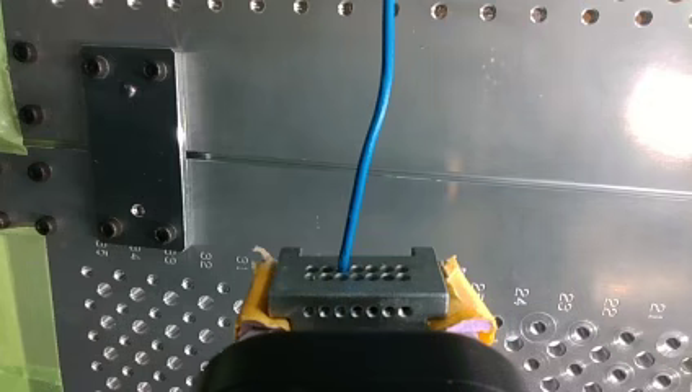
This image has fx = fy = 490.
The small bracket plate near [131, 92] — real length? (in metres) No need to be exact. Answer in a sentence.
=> The true length of the small bracket plate near [131, 92], not its pixel size, is 0.10m.
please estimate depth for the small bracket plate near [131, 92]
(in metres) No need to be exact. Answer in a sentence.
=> The small bracket plate near [131, 92] is at a depth of 0.24m.
